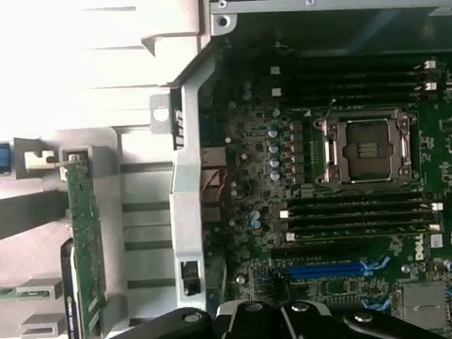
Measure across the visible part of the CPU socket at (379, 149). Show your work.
True size ≈ 8.5 cm
Endpoints: (323, 151), (410, 148)
Size in the image = √((410 - 323)² + (151 - 148)²) = 87 px
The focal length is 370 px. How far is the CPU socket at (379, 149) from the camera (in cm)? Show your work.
Depth = focal length × true size / size in the image = 370 × 8.5 / 87 = 36.1 cm
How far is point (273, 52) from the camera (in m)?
0.331
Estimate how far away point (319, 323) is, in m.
0.097
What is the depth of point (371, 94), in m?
0.360
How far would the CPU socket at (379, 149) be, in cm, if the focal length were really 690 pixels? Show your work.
Depth = focal length × true size / size in the image = 690 × 8.5 / 87 = 67.4 cm
